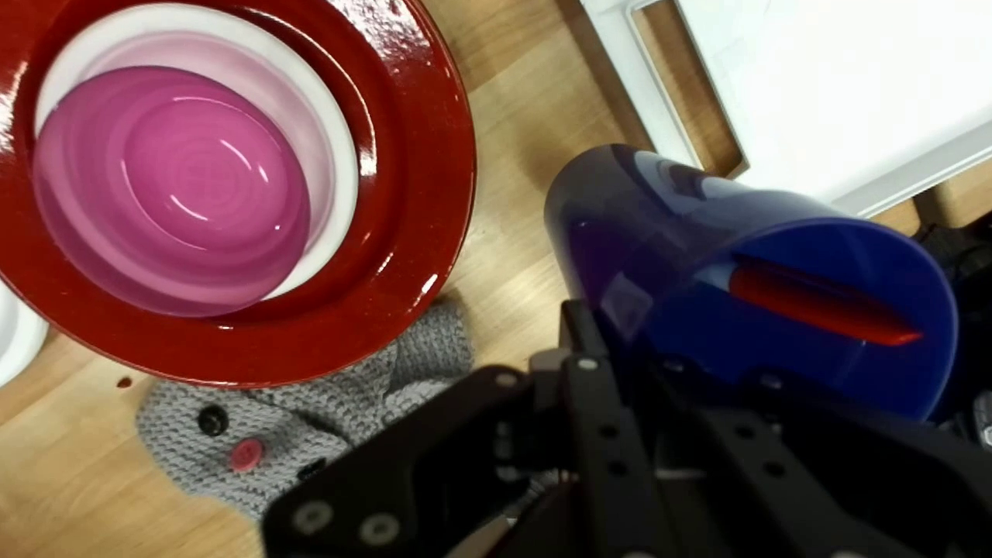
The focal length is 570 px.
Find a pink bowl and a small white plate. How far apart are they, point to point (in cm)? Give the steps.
Pink bowl: at (171, 187), depth ≈ 30.1 cm
Small white plate: at (346, 174), depth ≈ 29.6 cm
Difference in the image plane ≈ 9.4 cm
Depth difference = 30.1 − 29.6 = 0.5 cm
Total distance = √(difference in the image plane² + depth difference²) = √(9.4² + 0.5²) = 9.4 cm
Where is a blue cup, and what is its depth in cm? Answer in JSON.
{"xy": [682, 224], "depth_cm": 15.6}
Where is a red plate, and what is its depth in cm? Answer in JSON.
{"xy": [425, 193], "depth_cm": 30.5}
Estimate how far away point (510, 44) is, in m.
0.301
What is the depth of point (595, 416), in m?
0.100
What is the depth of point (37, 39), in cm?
26.3
